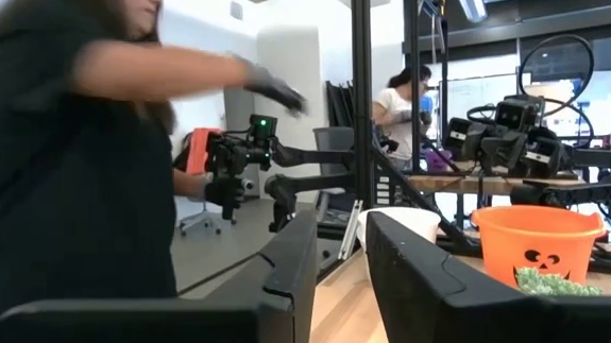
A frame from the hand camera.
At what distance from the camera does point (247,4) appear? 508.2 cm
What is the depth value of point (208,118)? 503.1 cm
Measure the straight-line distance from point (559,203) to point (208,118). 486.0 cm
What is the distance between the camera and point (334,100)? 499.9 cm
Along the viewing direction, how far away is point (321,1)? 476.2 cm
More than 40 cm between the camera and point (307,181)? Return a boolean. true
